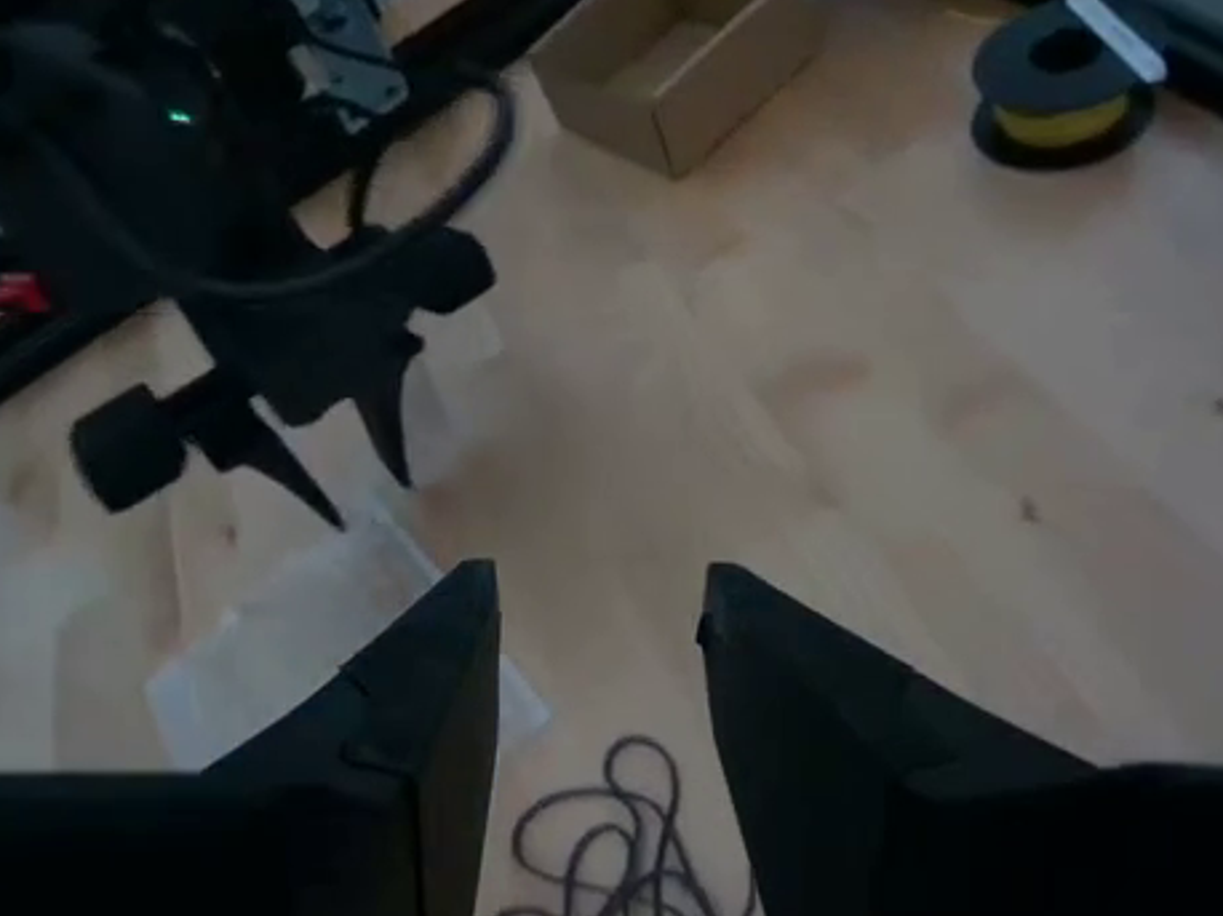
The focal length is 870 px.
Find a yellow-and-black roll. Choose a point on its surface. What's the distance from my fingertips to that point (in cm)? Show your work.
Where the fingertips would meet: pixel (589, 601), depth ≈ 10.9 cm
Yellow-and-black roll: pixel (1066, 100), depth ≈ 34.3 cm
Forward = object depth - fingertip depth = 34.3 - 10.9 = 23.4 cm
Right of the fingertips ≈ 21.4 cm
Down from the fingertips ≈ -16.0 cm
Total distance = sqrt(forward^2 + right^2 + down^2) = sqrt(23.4^2 + 21.4^2 + (-16.0)^2) = 35.5 cm
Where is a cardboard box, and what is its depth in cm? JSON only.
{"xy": [663, 38], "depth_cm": 51.5}
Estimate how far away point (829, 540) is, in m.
0.326
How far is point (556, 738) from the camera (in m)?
0.331
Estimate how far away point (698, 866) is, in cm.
28.9
